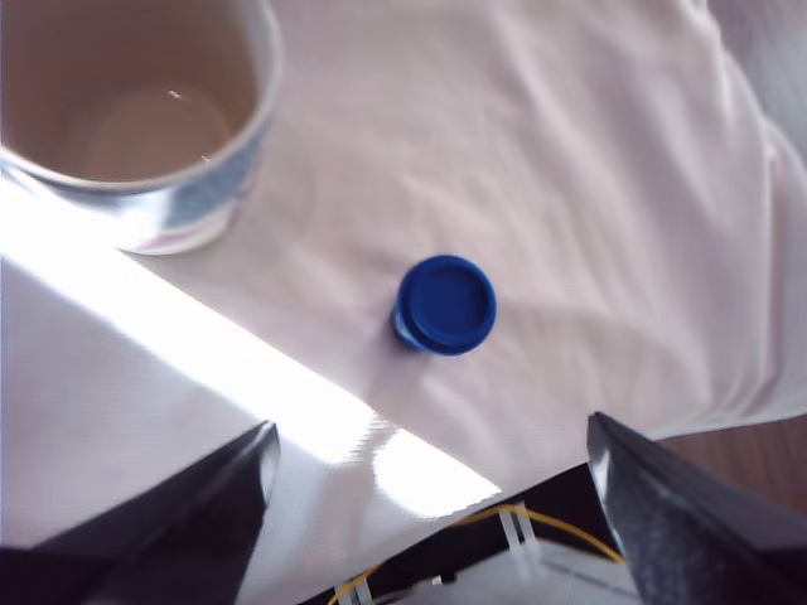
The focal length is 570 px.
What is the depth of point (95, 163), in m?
0.20
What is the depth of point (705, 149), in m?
0.28
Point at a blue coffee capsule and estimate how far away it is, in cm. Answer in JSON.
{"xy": [445, 303], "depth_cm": 19.1}
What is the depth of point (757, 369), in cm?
27.6
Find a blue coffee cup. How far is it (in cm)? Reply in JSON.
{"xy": [140, 120], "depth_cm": 20.4}
